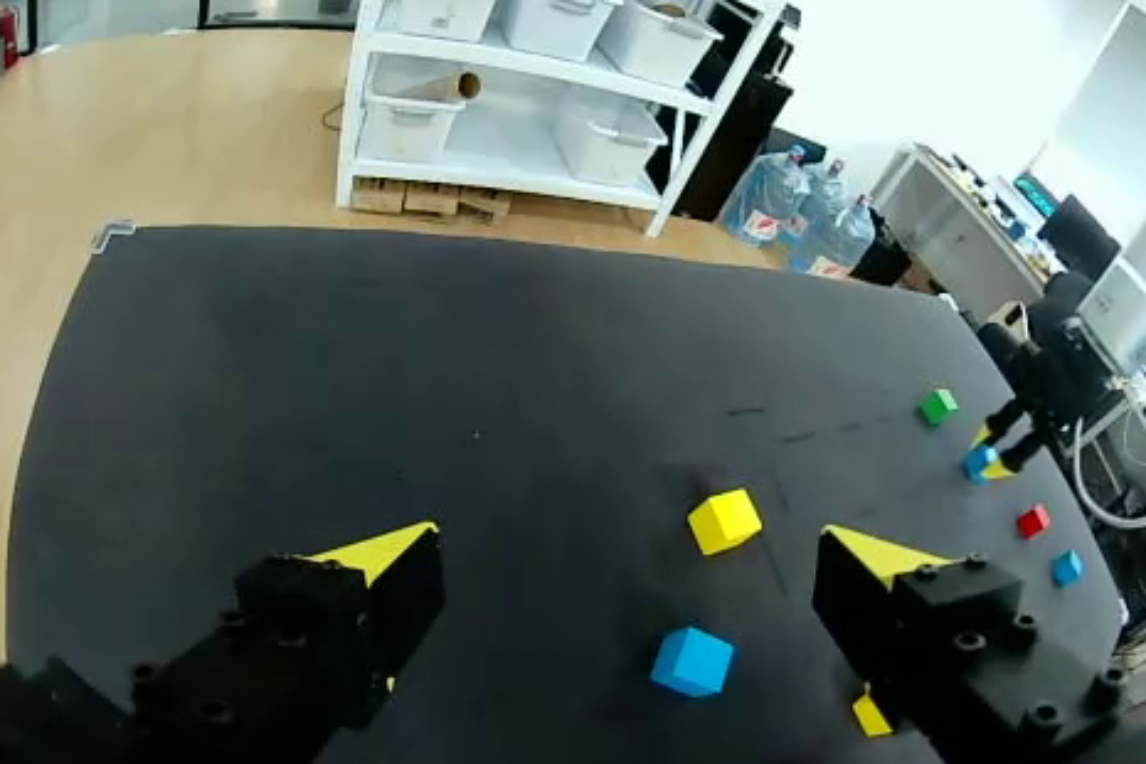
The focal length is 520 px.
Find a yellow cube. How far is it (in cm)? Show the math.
Pixel: (728, 518)
Edge pixels: (694, 536), (752, 507)
Size in pixels = sqrt((752 - 694)^2 + (536 - 507)^2) = 65 px
True size: about 4.0 cm
Distance = focal length * true size / size in pixels = 520 * 4.0 / 65 = 32.0 cm
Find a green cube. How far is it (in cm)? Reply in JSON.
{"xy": [940, 405], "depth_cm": 51.7}
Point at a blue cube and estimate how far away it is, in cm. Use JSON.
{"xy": [693, 659], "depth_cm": 23.2}
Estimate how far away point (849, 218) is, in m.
1.93
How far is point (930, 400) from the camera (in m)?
0.53
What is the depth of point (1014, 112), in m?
2.28
